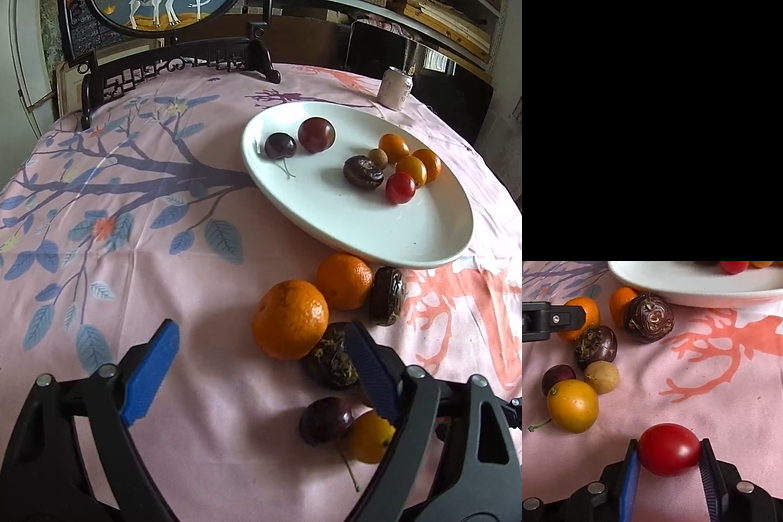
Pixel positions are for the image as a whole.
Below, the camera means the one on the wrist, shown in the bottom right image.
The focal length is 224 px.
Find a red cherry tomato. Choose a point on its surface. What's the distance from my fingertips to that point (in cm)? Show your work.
Where the fingertips would meet: pixel (673, 450), depth ≈ 12.9 cm
Red cherry tomato: pixel (669, 450), depth ≈ 10.4 cm
Ahead = object depth − fingertip depth = 10.4 − 12.9 = -2.5 cm
Right of the fingertips ≈ -0.2 cm
Down from the fingertips ≈ -0.7 cm
Straight-line distance = √(ahead² + right² + down²) = √((-2.5)² + (-0.2)² + (-0.7)²) = 2.6 cm
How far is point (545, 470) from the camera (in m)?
0.134
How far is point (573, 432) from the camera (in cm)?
13.4
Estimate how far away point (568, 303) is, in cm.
17.1
